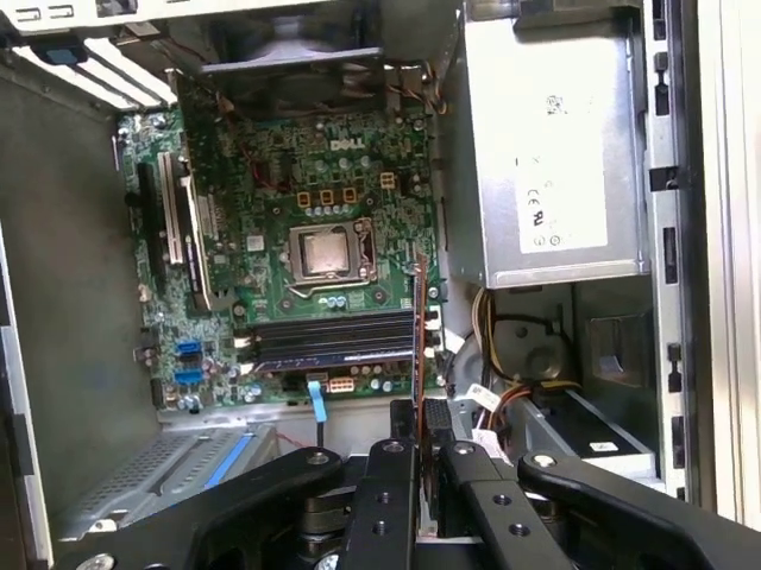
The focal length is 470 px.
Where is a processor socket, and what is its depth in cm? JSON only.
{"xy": [331, 254], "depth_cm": 37.1}
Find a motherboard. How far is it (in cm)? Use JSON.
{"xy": [283, 232], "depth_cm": 37.6}
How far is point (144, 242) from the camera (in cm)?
37.9
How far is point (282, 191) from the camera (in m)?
0.367
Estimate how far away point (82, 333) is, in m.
0.313
